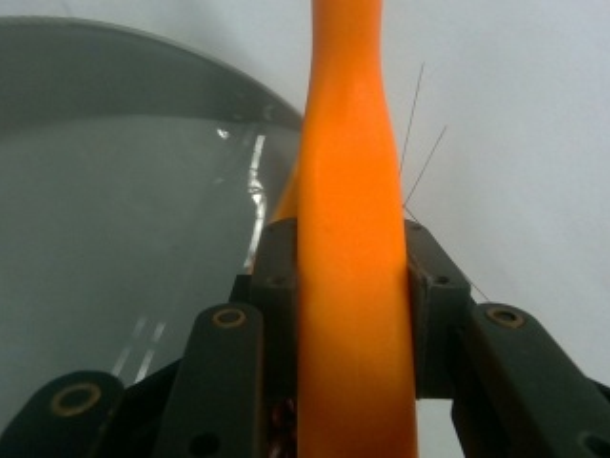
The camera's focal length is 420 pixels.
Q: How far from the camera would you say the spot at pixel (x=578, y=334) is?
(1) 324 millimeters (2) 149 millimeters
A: (2) 149 millimeters
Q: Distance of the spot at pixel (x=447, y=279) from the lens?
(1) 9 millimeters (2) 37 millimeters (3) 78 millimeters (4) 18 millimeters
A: (3) 78 millimeters
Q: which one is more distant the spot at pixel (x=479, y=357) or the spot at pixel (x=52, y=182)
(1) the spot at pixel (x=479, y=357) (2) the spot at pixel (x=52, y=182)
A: (2) the spot at pixel (x=52, y=182)
